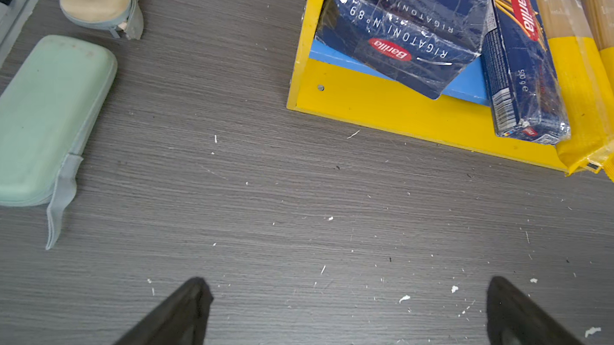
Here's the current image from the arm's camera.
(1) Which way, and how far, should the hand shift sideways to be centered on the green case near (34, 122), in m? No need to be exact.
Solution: My estimate is 0.31 m to the left.
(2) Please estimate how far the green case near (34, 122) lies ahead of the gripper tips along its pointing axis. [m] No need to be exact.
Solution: About 0.20 m.
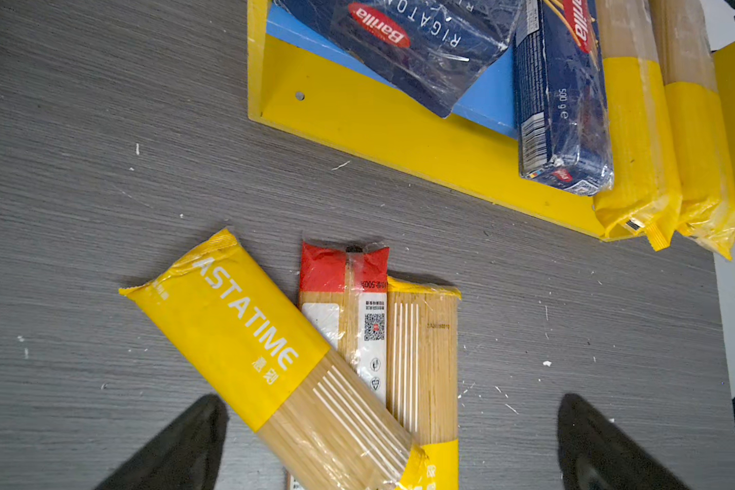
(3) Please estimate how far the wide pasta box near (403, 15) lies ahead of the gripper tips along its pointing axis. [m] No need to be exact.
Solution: About 0.16 m.
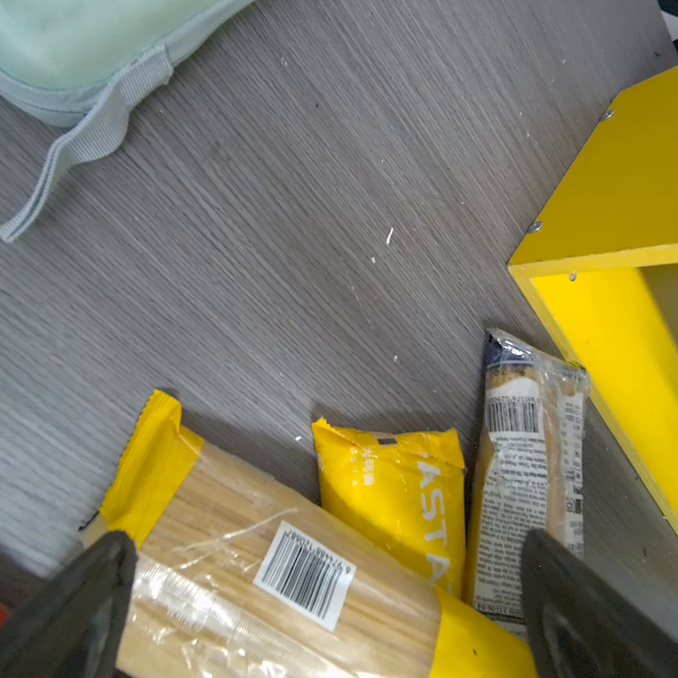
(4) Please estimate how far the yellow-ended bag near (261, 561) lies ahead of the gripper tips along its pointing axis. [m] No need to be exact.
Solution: About 0.05 m.
